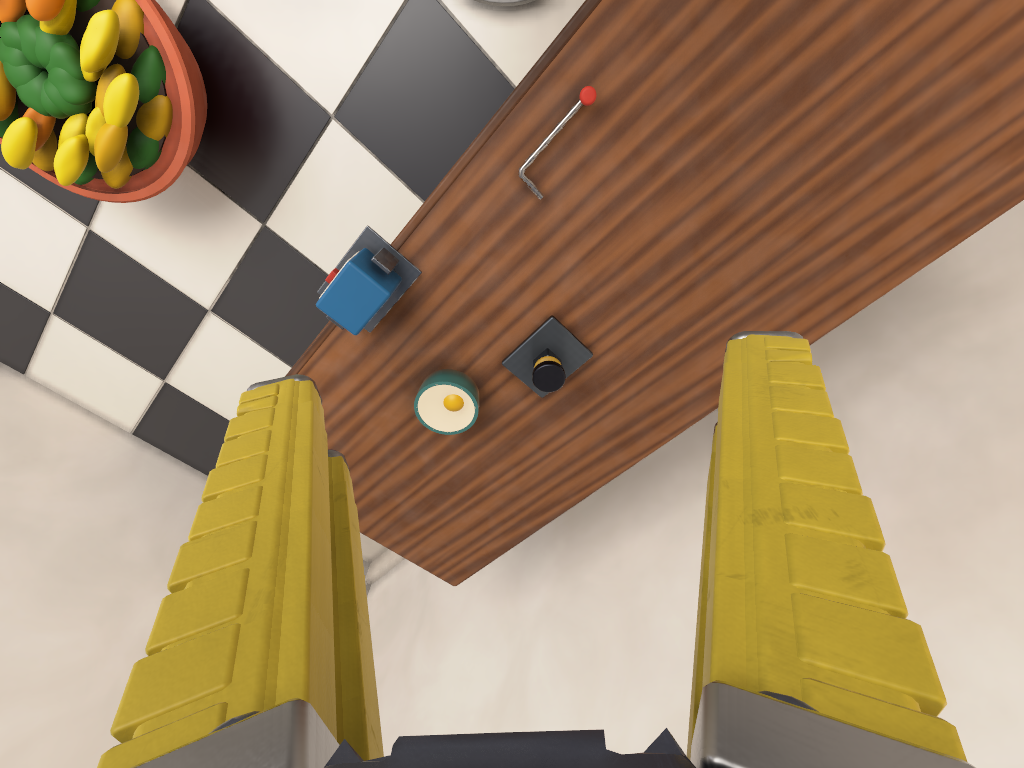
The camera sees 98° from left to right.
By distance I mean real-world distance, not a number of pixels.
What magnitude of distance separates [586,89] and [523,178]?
12.6 centimetres

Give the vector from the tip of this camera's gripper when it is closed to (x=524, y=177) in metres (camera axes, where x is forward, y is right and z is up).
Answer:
(0.459, 0.014, 0.287)

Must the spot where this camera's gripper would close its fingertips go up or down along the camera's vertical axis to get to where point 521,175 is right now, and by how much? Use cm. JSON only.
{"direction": "up", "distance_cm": 29.0}

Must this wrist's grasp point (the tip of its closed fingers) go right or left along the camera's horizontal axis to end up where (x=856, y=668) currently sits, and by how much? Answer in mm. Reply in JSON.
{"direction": "right", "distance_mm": 37}

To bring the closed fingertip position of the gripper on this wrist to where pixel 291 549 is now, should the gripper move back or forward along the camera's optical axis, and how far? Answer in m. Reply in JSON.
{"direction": "back", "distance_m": 0.067}

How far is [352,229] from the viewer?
140.5 cm

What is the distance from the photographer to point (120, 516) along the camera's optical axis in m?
1.644

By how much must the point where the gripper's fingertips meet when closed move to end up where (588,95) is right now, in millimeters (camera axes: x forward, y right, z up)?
(389, 89, 354)

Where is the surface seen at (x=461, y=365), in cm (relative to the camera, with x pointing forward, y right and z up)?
(76.6, -8.6, 3.2)

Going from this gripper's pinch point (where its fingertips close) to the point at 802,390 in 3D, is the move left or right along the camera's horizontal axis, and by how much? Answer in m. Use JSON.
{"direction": "right", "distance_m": 0.062}

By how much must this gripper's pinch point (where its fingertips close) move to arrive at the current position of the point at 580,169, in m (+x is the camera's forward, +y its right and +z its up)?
(0.459, 0.090, 0.298)

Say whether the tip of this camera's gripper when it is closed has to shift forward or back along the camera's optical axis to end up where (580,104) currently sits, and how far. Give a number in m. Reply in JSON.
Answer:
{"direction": "forward", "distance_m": 0.414}

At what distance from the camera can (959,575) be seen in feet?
2.098

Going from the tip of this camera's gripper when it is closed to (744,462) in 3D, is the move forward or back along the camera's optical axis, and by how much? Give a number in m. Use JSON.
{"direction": "back", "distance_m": 0.062}

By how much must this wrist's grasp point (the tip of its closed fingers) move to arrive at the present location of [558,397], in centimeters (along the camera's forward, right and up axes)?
(65.0, 8.0, -1.5)

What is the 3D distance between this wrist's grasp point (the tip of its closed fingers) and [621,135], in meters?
0.567

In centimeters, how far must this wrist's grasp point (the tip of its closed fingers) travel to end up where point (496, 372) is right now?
62.7

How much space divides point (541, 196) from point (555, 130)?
0.081m

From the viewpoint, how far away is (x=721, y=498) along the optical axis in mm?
78
